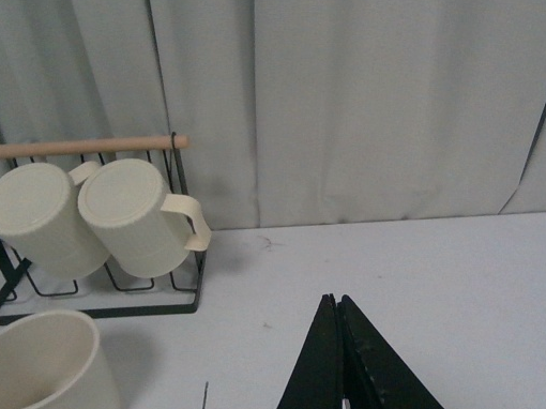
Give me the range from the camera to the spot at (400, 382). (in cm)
Approx. 6.9 centimetres
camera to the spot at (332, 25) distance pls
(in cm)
Approx. 40.3 centimetres
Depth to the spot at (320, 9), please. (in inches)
Approx. 15.4 inches
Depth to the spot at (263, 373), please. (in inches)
Approx. 15.5 inches
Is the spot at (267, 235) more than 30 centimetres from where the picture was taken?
Yep
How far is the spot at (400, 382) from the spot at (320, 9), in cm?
Approx. 38.6 centimetres
